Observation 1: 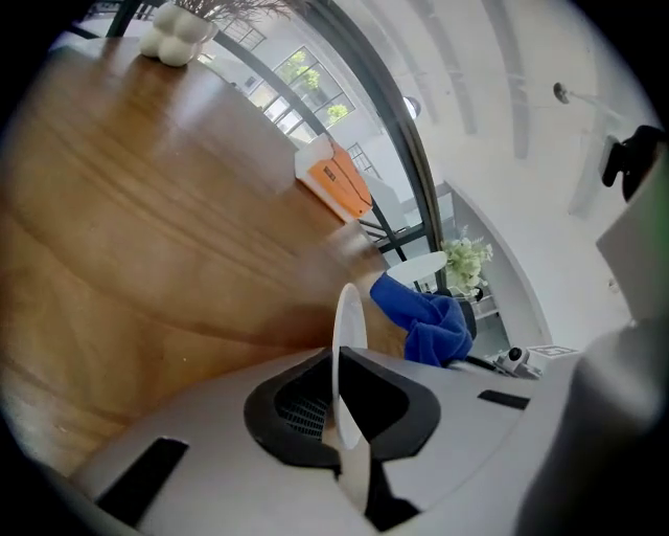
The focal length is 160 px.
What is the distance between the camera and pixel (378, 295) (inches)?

7 inches

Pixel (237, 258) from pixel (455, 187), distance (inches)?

142 inches

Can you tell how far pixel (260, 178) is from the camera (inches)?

6 inches

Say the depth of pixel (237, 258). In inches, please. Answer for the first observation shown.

4 inches

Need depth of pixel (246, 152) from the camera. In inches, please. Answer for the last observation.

6 inches

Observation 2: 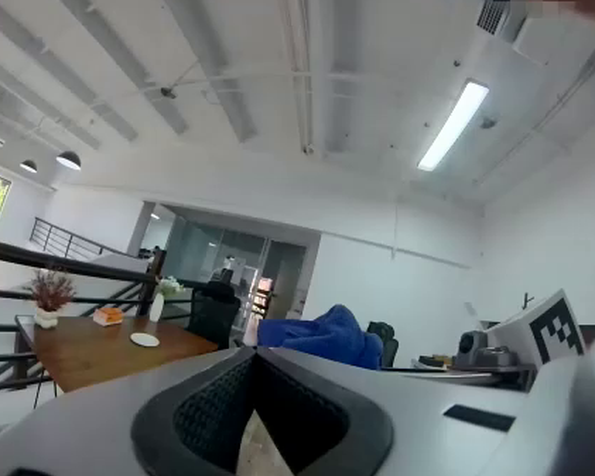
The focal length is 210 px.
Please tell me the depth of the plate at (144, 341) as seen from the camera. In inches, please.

33 inches

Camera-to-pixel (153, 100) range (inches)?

107 inches

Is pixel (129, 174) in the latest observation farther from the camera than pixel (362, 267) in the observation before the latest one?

Yep

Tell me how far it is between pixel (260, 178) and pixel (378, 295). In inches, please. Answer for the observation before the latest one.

7 inches

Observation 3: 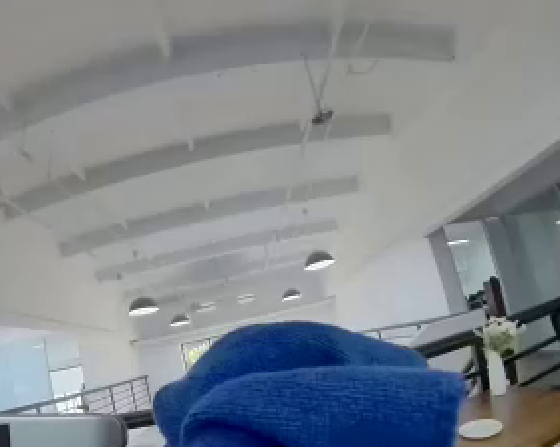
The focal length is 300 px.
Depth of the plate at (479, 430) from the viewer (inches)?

31 inches

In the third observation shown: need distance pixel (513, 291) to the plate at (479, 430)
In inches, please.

184 inches

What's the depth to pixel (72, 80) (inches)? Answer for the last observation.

90 inches

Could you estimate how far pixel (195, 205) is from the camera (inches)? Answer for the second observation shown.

132 inches

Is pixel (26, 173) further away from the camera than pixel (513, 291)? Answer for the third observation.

Nope

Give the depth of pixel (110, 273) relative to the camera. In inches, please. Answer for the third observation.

217 inches

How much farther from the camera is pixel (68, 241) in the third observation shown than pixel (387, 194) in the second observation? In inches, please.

54 inches

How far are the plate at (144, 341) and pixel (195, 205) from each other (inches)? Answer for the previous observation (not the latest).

115 inches

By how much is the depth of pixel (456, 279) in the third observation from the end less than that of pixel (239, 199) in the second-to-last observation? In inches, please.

113 inches

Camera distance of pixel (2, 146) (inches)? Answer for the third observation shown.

98 inches

